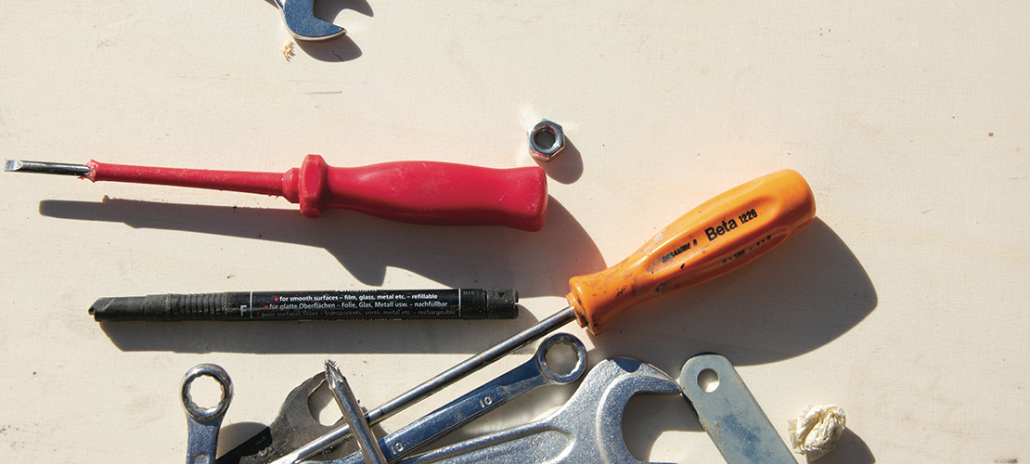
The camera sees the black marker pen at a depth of 36 cm.
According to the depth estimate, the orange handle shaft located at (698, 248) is 35 cm from the camera.
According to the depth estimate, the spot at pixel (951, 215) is 39 cm from the camera.
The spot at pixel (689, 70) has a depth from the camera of 39 cm.
